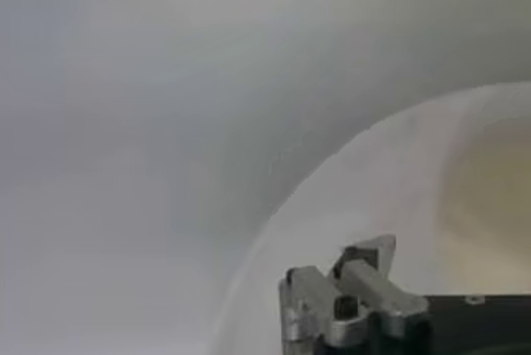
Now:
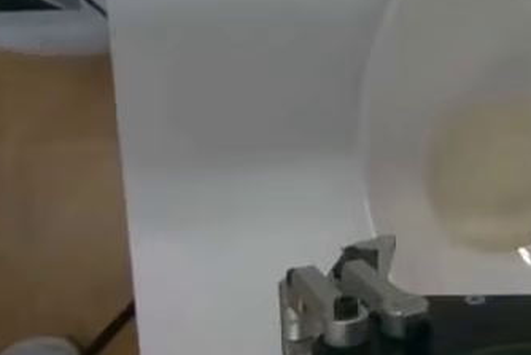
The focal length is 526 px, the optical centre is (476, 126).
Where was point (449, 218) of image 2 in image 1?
out of view
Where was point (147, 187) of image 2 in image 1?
out of view
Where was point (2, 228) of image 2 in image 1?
out of view
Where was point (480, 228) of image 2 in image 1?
out of view
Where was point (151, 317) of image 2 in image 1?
out of view
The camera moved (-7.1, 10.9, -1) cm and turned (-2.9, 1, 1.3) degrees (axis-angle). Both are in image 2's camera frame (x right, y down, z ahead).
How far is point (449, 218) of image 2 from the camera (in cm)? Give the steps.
Match in image 1: out of view, so can't triangulate
Estimated depth ~ 28.2 cm
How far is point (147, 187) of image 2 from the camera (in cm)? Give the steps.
Match in image 1: out of view, so can't triangulate
Estimated depth ~ 27.0 cm
